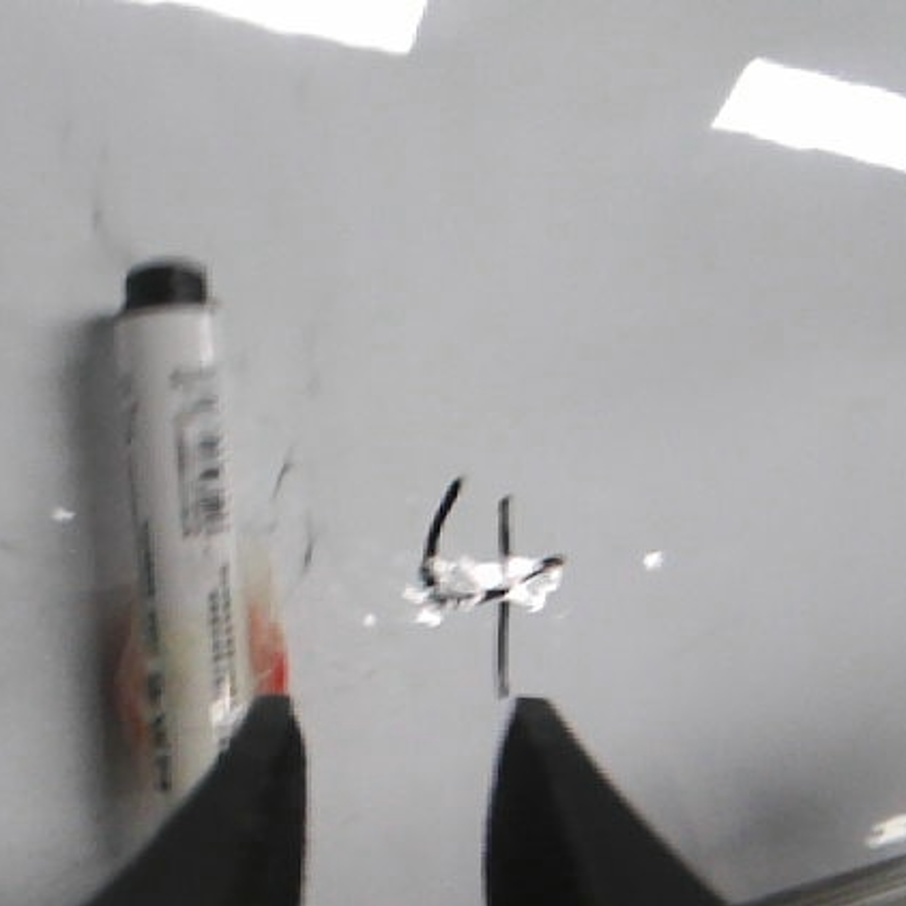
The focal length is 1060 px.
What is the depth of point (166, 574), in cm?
16.9
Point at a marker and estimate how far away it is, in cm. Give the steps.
Pixel: (198, 685)
Edge pixels: (136, 531), (233, 524)
Apparent span = √((233 − 136)² + (531 − 524)²) = 97 px
Real span ≈ 1.5 cm
Depth = focal length × real span ÷ apparent span = 1060 × 1.5 ÷ 97 = 16.4 cm
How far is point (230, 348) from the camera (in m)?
0.194
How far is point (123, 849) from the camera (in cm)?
18.9
